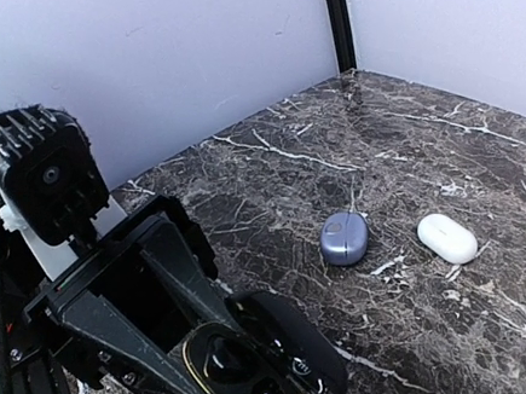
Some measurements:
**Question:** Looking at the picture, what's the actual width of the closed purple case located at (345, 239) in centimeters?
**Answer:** I'd say 4.5 centimeters.

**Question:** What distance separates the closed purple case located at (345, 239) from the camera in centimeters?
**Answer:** Looks like 38.7 centimeters.

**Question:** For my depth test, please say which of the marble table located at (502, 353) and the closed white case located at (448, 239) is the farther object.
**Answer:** The closed white case is farther.

